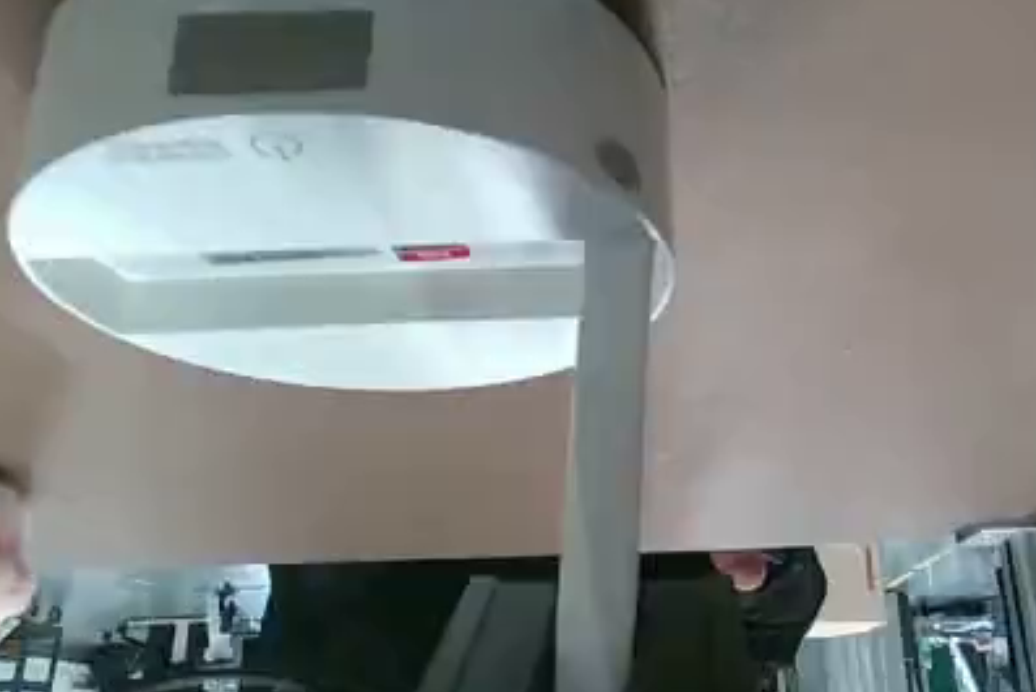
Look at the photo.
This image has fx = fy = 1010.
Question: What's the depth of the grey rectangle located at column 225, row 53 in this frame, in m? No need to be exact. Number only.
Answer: 0.13

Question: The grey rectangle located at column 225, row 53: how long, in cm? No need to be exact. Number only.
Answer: 3

